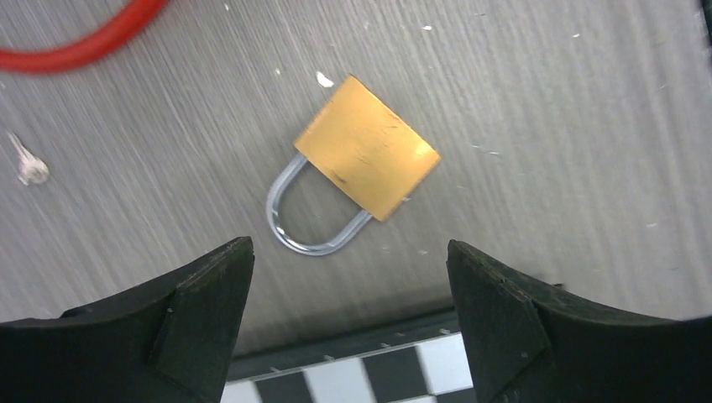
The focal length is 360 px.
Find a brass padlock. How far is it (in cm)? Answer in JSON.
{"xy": [364, 149], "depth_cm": 19.4}
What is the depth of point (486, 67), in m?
0.20
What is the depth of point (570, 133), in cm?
20.0
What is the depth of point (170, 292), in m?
0.09
